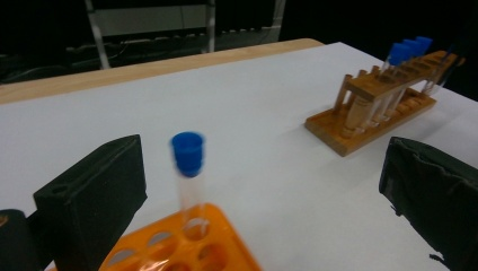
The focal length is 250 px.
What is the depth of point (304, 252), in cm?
20.2
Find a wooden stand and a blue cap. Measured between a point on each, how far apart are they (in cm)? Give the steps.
Wooden stand: pixel (362, 117), depth ≈ 28.1 cm
Blue cap: pixel (186, 141), depth ≈ 12.1 cm
Gap in the image plane ≈ 17.0 cm
Depth gap = 28.1 - 12.1 = 16.0 cm
Total distance = √(gap in the image plane² + depth gap²) = √(17.0² + 16.0²) = 23.3 cm
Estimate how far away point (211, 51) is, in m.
1.882
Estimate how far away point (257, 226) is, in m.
0.215
